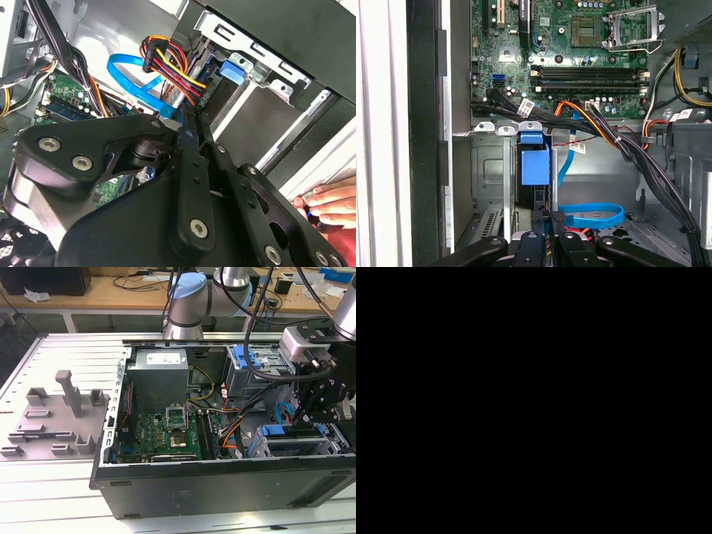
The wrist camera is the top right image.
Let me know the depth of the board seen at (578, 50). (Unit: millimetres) Approximately 306 mm.
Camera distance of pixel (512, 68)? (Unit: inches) Roughly 11.9 in.
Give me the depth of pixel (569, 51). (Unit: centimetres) Somewhere near 30.6 cm.
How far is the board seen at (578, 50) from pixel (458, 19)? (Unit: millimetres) Just about 160 mm.
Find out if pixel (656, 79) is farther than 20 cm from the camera yep
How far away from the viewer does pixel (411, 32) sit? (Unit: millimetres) Roughly 144 mm from the viewpoint.
